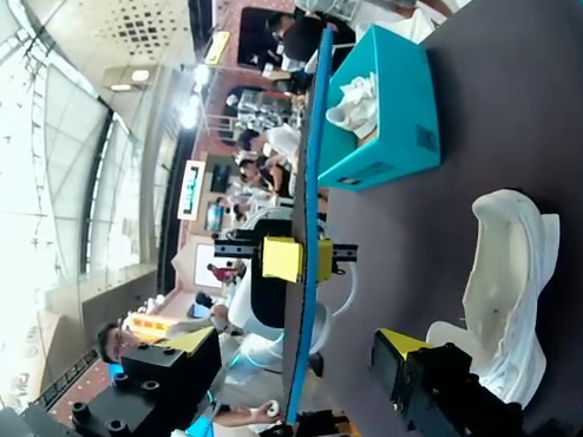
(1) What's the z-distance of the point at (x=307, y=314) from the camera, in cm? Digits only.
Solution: 10.5
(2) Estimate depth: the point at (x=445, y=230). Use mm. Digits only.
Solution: 362
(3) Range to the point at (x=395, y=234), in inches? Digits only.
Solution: 20.0
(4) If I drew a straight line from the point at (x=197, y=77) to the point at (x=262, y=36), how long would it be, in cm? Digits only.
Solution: 195.5
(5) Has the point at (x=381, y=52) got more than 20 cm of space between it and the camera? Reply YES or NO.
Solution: YES
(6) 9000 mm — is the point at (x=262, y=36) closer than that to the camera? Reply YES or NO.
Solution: YES
